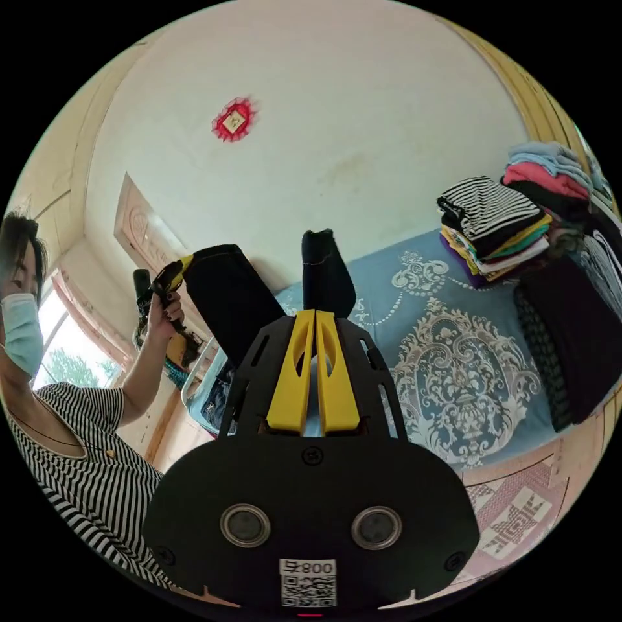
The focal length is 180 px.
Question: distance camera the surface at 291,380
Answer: 7.3 centimeters.

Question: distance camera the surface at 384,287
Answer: 60.1 centimeters.

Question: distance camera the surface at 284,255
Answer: 95.6 centimeters.

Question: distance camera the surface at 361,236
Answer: 77.4 centimeters.

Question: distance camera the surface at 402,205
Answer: 62.4 centimeters.

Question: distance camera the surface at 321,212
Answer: 74.3 centimeters.

